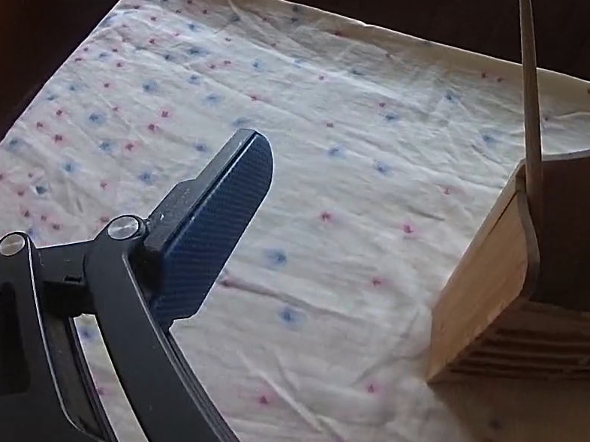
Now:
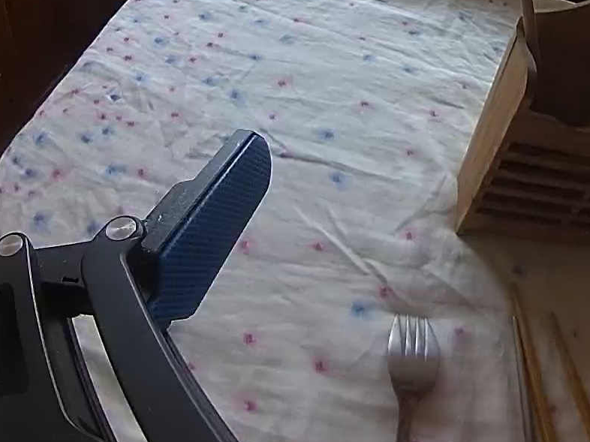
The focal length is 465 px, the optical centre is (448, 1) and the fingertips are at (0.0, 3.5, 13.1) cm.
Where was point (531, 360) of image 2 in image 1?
out of view
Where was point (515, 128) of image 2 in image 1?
[507, 318]
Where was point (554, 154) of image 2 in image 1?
[551, 336]
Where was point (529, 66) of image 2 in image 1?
[531, 252]
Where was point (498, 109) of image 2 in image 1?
[489, 268]
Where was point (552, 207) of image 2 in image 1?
[541, 370]
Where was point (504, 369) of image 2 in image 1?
out of view
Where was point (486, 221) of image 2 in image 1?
[462, 377]
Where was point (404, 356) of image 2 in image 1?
out of view
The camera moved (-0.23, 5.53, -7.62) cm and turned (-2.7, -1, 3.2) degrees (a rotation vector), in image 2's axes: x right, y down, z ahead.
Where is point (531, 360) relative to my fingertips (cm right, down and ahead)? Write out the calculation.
Match in image 1: out of view, so can't triangulate
Estimated depth ≈ 21.1 cm
Right of the camera ≈ 4.9 cm
Down from the camera ≈ 21.3 cm
Offset = (right, down, depth) - fingertips = (4.9, 21.3, 21.1) - (0.0, 3.5, 13.1) = (4.9, 17.8, 8.0) cm
Between the fingers? no
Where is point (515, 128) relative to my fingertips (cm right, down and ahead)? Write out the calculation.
Match in image 1: (507, 318)
Lens distortion: too large to triangulate
Estimated depth ≈ 24.3 cm
Right of the camera ≈ 3.6 cm
Down from the camera ≈ 6.9 cm
Offset = (right, down, depth) - fingertips = (3.6, 6.9, 24.3) - (0.0, 3.5, 13.1) = (3.6, 3.4, 11.2) cm
Between the fingers? no
